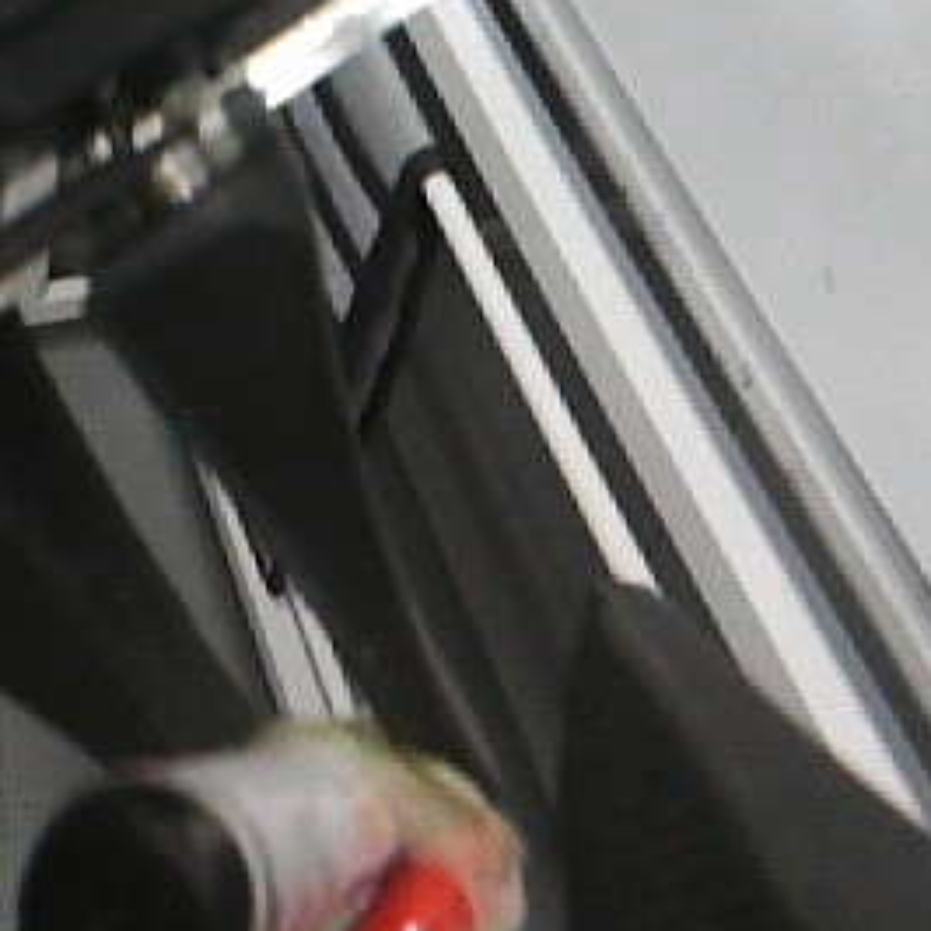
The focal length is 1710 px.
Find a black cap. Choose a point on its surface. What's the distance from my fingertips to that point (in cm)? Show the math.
Where the fingertips would meet: at (300, 723), depth ~ 11.7 cm
Black cap: at (141, 887), depth ~ 10.7 cm
Forward = object depth - fingertip depth = 10.7 - 11.7 = -1.0 cm
Right of the fingertips ~ -1.0 cm
Down from the fingertips ~ 0.7 cm
Straight-line distance = sqrt(forward**2 + right**2 + down**2) = sqrt((-1.0)**2 + (-1.0)**2 + 0.7**2) = 1.6 cm
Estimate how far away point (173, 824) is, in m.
0.109
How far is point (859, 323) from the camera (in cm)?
37.1
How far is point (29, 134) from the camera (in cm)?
14.9
